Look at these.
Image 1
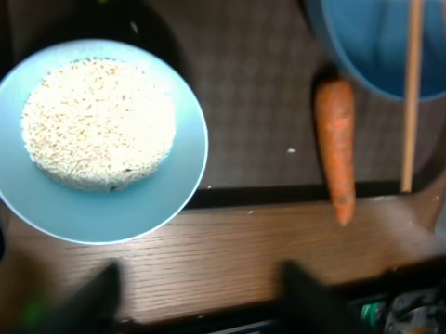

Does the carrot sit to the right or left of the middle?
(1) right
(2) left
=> (1) right
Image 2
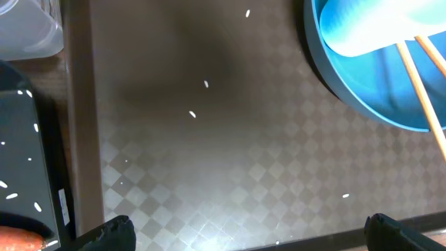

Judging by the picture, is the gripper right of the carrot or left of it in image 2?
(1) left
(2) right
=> (2) right
